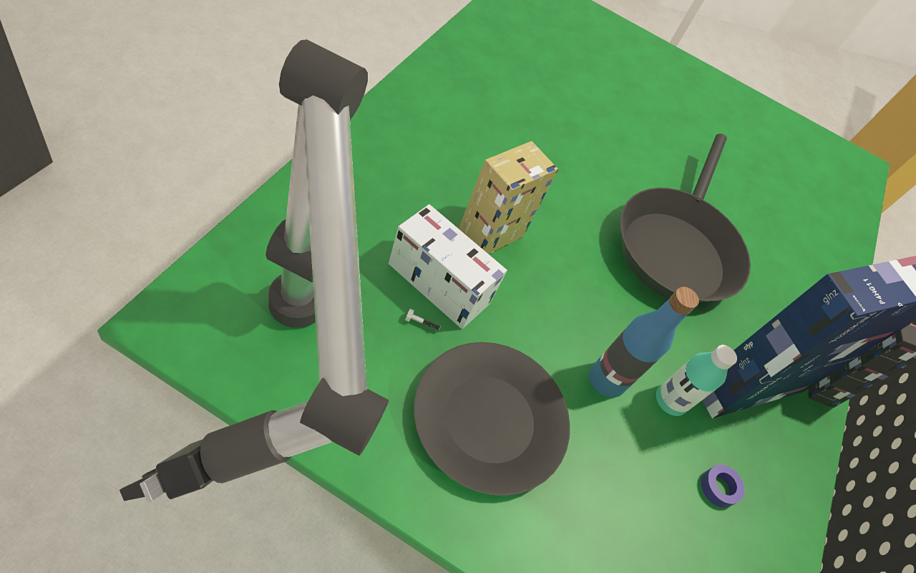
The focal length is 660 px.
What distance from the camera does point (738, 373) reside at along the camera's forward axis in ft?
3.06

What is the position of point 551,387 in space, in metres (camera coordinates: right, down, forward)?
(0.132, 0.144, 0.938)

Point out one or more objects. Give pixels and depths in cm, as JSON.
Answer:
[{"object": "pan", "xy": [685, 240], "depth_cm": 118.8}]

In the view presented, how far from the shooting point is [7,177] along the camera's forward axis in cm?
177.0

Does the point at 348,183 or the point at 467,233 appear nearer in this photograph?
the point at 348,183

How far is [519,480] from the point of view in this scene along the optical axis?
0.85 meters

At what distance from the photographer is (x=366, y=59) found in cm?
245.8

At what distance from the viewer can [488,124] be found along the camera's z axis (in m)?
1.24

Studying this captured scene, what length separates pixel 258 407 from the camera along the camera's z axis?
0.84m

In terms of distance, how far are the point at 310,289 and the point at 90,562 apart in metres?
0.95

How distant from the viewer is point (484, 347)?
0.95 m

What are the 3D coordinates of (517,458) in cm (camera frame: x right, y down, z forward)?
(7.9, 22.8, 88.2)

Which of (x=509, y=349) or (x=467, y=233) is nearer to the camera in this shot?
(x=509, y=349)

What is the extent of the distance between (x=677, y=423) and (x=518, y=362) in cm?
25.6

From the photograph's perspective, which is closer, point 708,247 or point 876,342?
point 876,342

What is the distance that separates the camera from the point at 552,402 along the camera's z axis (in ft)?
3.05

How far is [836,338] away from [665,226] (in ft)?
1.41

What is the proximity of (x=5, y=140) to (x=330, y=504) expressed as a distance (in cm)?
124.6
